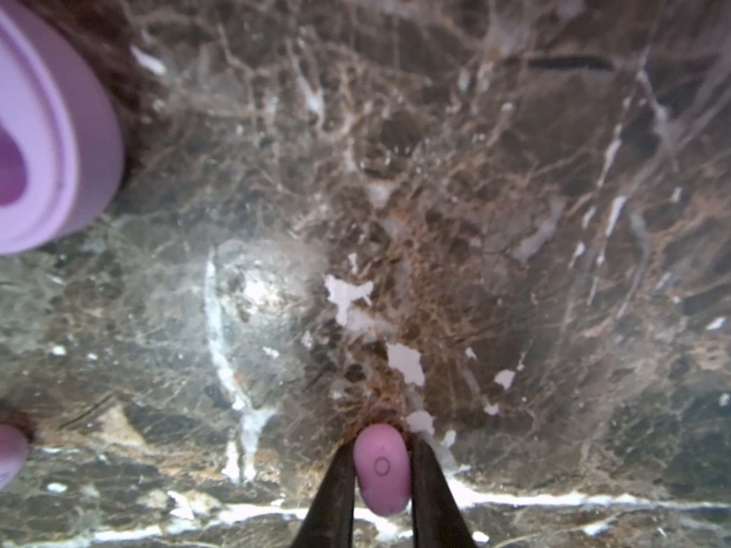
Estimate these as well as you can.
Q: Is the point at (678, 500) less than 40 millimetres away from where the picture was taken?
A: no
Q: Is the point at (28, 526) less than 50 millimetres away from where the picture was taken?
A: no
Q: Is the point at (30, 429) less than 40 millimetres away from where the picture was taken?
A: no
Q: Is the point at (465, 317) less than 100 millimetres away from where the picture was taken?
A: yes
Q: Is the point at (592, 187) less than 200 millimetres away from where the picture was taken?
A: yes
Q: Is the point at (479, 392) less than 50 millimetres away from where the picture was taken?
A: no
